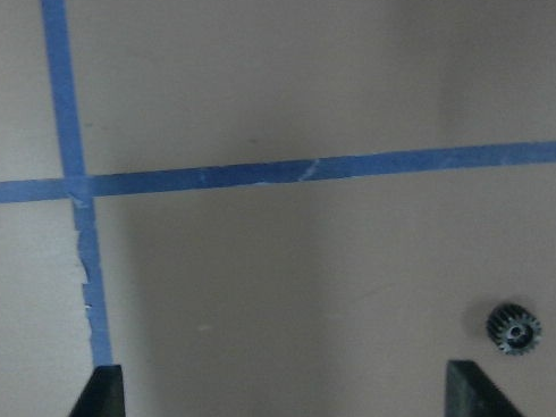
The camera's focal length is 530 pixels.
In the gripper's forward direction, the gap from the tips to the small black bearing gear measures 8.9 cm.
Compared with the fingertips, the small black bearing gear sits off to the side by 11.7 cm to the right.
